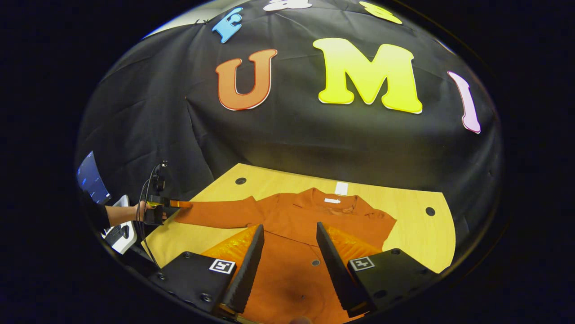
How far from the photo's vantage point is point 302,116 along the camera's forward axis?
1.646 feet

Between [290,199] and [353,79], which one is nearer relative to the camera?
[353,79]

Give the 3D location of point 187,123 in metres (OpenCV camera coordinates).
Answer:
(-0.591, -0.279, 0.669)

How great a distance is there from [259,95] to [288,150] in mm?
289

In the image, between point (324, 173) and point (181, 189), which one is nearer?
point (324, 173)

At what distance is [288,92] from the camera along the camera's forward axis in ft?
1.538

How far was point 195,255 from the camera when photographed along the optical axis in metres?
0.064

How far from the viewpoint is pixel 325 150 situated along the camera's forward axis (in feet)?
1.786

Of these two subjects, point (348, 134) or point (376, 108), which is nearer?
point (376, 108)

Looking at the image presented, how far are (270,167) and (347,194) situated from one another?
40.3 cm

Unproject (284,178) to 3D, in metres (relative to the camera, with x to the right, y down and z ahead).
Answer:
(-0.017, 0.070, 0.666)

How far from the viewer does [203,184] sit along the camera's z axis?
85.4 centimetres

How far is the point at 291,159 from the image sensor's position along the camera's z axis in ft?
2.103

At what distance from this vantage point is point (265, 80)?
462mm

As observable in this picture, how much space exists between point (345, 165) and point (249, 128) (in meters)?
0.449

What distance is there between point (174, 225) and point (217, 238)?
0.777 feet

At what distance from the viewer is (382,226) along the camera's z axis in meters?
0.349
